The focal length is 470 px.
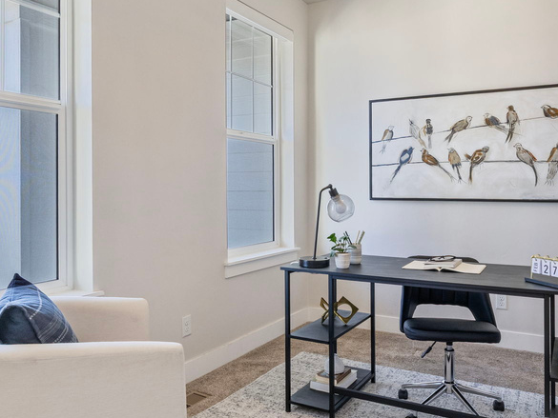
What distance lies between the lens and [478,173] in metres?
3.45

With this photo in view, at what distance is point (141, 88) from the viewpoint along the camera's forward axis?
2.69 m

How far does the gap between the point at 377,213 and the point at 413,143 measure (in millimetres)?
654

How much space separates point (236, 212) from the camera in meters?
3.57

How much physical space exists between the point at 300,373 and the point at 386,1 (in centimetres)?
297

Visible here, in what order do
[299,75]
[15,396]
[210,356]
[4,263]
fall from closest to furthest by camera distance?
1. [15,396]
2. [4,263]
3. [210,356]
4. [299,75]

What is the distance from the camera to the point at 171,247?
2.89 m

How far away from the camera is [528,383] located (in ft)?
9.00

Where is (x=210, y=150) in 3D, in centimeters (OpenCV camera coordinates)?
(-44, -39, 318)

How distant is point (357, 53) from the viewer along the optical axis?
3.99m

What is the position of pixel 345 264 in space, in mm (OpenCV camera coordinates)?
(352, 285, 2441)

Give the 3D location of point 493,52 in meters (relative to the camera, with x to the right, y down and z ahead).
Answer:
(1.61, -1.17, 3.39)

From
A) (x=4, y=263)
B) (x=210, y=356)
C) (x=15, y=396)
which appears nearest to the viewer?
(x=15, y=396)

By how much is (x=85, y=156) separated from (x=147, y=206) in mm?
441

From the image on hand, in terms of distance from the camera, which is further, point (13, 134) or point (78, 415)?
point (13, 134)

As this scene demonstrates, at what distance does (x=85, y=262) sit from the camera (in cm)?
247

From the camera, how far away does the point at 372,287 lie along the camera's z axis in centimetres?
269

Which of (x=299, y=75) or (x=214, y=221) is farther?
(x=299, y=75)

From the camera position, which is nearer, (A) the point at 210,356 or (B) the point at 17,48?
(B) the point at 17,48

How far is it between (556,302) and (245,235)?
233cm

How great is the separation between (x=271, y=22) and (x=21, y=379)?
10.4 feet

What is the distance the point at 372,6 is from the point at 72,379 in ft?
11.8

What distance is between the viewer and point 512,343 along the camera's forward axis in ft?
11.1
